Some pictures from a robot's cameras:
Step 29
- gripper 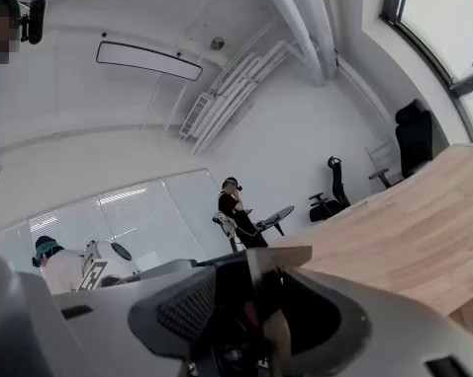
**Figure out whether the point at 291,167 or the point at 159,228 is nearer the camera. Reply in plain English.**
For the point at 159,228 versus the point at 291,167, closer to the camera is the point at 159,228.

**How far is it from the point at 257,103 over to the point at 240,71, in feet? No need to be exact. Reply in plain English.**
The Euclidean distance from the point at 257,103 to the point at 240,71 measures 2 ft.

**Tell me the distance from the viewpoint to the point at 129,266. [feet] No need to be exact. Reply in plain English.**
The point at 129,266 appears at a camera distance of 5 ft.

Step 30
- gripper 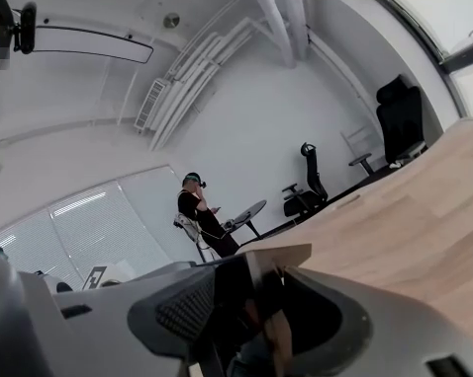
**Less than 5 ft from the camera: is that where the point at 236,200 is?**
No

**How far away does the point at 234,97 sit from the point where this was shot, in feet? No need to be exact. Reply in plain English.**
The range from the camera to the point at 234,97 is 7 ft.

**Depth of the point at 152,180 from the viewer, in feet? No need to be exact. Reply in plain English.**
From where the picture was taken, the point at 152,180 is about 8 ft away.

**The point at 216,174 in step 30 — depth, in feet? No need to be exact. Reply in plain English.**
From where the picture was taken, the point at 216,174 in step 30 is about 9 ft away.

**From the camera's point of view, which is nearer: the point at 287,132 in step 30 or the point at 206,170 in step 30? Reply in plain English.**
Between the point at 287,132 in step 30 and the point at 206,170 in step 30, the one that comes first in depth is the point at 287,132 in step 30.

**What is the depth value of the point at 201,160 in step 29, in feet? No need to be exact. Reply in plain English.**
From where the picture was taken, the point at 201,160 in step 29 is about 11 ft away.

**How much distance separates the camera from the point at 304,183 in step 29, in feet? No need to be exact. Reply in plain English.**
The distance between the lens and the point at 304,183 in step 29 is 8 ft.

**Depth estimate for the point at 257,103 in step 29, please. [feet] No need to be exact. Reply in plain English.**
The camera is separated from the point at 257,103 in step 29 by 9 ft.

